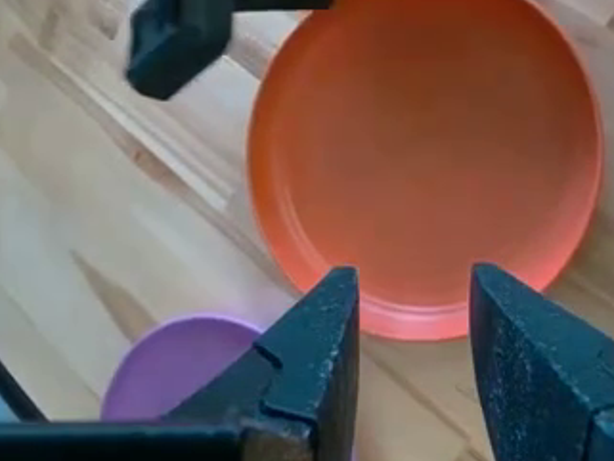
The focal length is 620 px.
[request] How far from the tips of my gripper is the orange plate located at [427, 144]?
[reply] Something like 24.8cm.
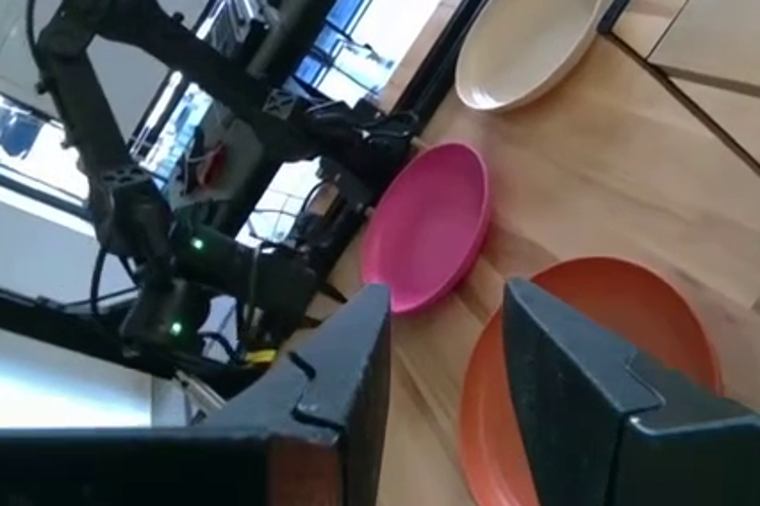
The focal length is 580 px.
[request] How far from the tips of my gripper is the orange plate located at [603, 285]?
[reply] Something like 33.8cm.
